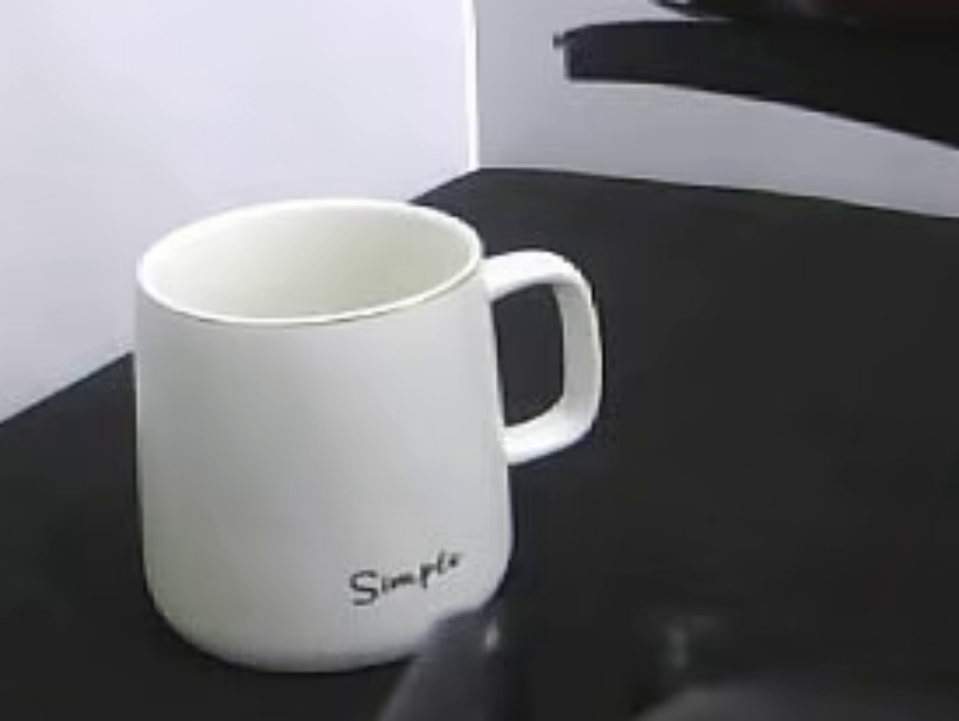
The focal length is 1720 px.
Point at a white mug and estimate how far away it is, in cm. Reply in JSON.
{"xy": [334, 421], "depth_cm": 38.7}
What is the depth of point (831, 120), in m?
0.717
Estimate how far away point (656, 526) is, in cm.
46.1
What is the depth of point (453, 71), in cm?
76.4
